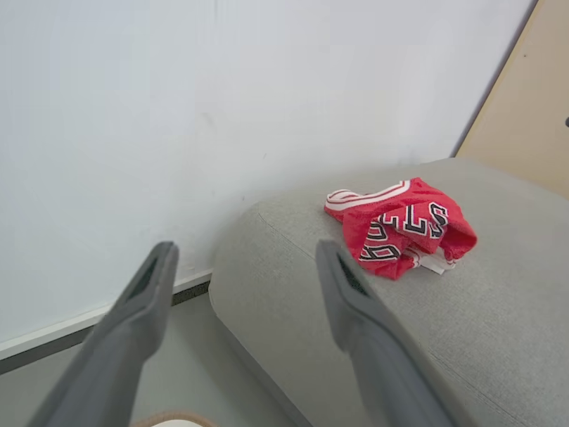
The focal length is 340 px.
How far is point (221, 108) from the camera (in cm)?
58.7
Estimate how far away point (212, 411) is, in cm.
59.9
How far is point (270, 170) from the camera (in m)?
0.763
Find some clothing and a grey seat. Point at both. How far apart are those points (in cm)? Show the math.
Clothing: at (406, 226), depth ≈ 41.4 cm
Grey seat: at (507, 318), depth ≈ 42.3 cm
Difference across the image ≈ 17.9 cm
Depth difference = 42.3 - 41.4 = 0.9 cm
Total distance = √(difference across the image² + depth difference²) = √(17.9² + 0.9²) = 17.9 cm
